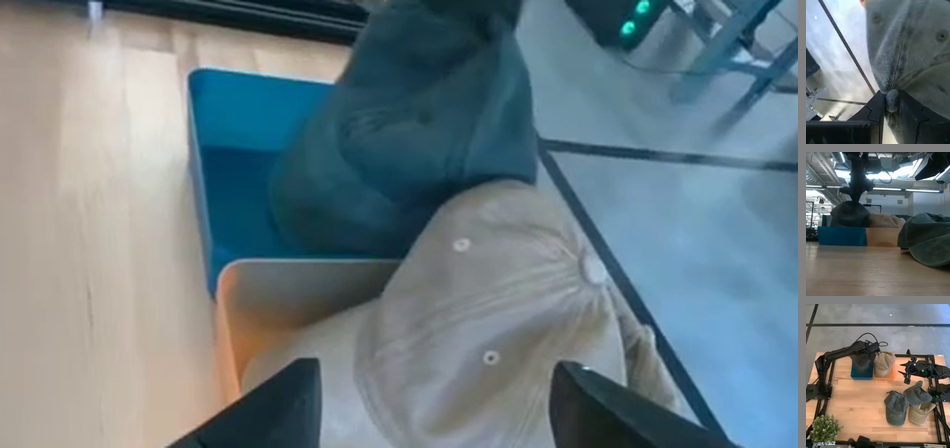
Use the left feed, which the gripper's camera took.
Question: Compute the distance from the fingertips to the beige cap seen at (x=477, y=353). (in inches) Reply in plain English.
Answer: The Euclidean distance from the gripper fingertips to the beige cap seen at (x=477, y=353) is 7.4in.

